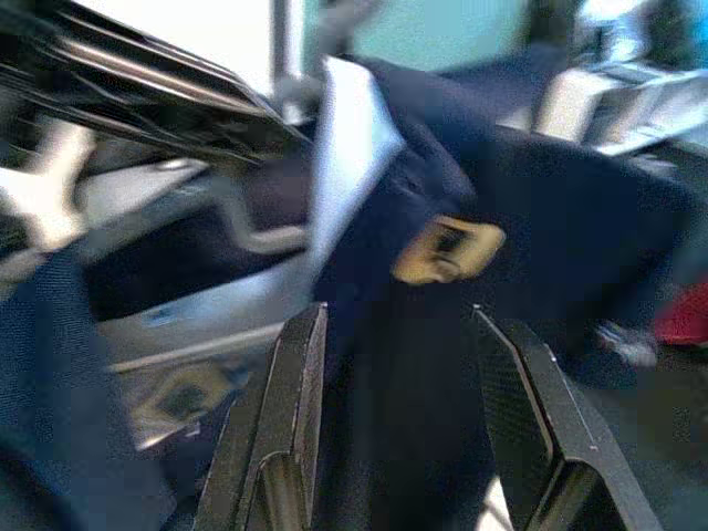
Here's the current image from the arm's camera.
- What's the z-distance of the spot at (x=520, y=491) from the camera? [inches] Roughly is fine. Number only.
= 3
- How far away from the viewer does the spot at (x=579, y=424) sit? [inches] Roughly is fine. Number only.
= 3
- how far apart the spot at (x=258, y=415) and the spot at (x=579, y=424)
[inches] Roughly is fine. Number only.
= 2
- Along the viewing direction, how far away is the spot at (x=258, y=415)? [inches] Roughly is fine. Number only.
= 3
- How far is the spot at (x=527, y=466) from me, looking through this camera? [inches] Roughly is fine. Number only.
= 3
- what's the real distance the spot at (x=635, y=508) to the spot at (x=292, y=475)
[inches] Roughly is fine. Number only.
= 2
